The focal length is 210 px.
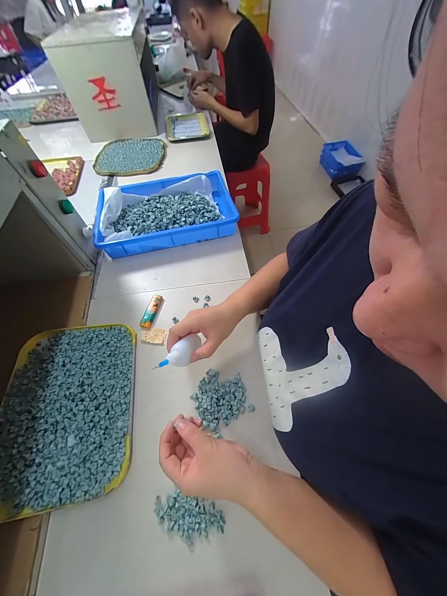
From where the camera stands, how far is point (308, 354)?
269mm

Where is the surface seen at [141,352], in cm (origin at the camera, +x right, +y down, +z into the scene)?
(-16.3, 10.9, 41.6)

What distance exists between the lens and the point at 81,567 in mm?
278

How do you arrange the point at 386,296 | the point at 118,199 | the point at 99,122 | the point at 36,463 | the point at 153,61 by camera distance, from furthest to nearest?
the point at 153,61 > the point at 99,122 > the point at 118,199 > the point at 36,463 > the point at 386,296

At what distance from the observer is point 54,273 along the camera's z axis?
0.505 metres

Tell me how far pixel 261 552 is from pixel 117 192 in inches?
31.29

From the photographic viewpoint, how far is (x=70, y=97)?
0.815 metres

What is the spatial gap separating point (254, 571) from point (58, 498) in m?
0.280

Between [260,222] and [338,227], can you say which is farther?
[260,222]

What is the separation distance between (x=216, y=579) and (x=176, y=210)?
0.696 meters

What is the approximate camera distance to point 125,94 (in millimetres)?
821

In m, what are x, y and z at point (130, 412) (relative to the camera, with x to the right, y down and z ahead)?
(-0.158, 0.194, 0.356)

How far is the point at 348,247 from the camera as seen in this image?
0.799ft

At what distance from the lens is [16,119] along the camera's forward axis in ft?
3.612

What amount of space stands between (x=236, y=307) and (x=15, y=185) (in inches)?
16.00

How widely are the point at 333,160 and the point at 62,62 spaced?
2420mm

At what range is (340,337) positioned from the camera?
0.759ft

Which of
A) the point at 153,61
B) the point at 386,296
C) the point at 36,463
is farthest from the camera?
the point at 153,61

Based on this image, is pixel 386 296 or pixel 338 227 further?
pixel 338 227

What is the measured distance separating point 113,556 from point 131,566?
3.0cm

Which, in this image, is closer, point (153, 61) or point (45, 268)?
point (45, 268)

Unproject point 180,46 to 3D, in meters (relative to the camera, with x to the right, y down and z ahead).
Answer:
(-0.264, -1.530, 1.269)

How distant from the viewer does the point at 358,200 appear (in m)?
0.253
